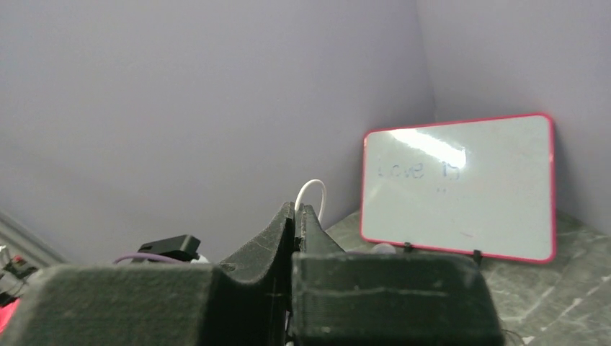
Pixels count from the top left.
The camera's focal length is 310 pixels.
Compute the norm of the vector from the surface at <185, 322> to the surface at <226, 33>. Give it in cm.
68.6 cm.
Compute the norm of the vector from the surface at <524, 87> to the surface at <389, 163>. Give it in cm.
33.2 cm.
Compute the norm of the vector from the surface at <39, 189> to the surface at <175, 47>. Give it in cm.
38.4 cm.
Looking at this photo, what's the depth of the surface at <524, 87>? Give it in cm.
63.8 cm.
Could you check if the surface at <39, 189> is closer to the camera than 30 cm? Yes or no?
No.
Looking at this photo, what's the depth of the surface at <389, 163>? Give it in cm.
81.6 cm.
